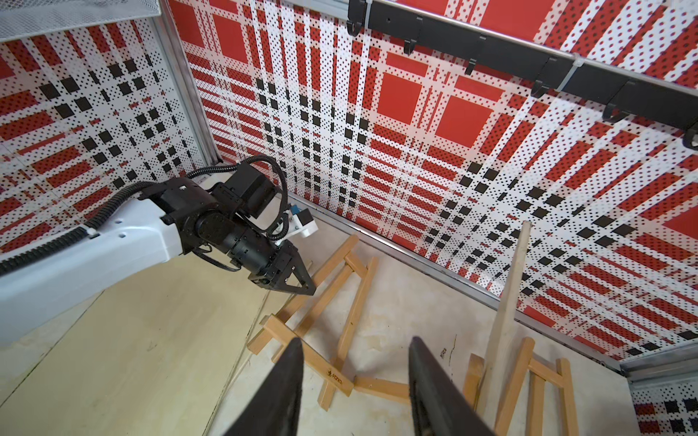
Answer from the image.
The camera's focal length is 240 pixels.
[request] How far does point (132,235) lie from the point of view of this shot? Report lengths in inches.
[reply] around 10 inches
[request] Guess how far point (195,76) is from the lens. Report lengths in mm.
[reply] around 601 millimetres
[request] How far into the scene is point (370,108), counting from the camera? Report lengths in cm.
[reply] around 46 centimetres
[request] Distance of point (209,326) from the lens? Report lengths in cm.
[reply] around 47 centimetres
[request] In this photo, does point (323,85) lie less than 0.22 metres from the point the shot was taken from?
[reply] nope
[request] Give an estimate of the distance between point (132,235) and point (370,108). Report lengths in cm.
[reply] around 40 centimetres
